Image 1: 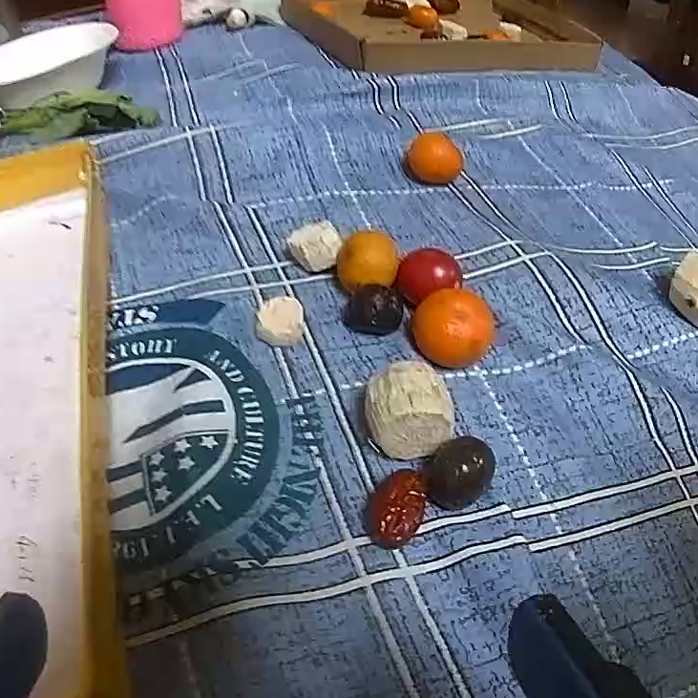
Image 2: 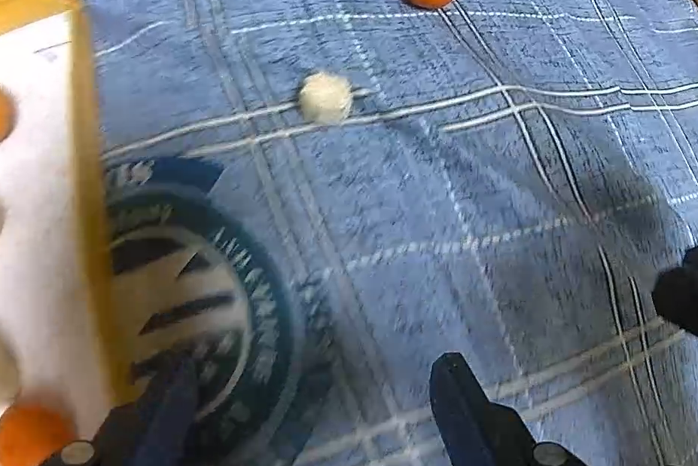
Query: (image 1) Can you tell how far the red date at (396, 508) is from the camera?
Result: 19.6 centimetres
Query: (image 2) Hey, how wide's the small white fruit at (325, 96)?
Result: 2.6 centimetres
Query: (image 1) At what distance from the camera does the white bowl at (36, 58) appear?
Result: 43.6 centimetres
